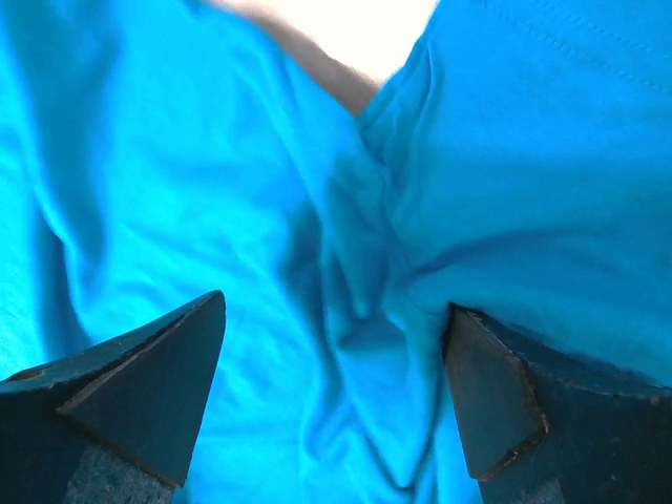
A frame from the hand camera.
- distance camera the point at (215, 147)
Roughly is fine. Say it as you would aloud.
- one hundred sixty-eight millimetres
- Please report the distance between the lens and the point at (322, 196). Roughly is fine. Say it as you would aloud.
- one hundred forty-five millimetres
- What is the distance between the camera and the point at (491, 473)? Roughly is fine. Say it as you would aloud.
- ninety-four millimetres
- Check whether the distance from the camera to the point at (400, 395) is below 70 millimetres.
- no
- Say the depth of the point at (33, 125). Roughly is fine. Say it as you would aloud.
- one hundred eighty-five millimetres
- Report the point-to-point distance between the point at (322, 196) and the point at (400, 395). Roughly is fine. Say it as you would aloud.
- eighty millimetres
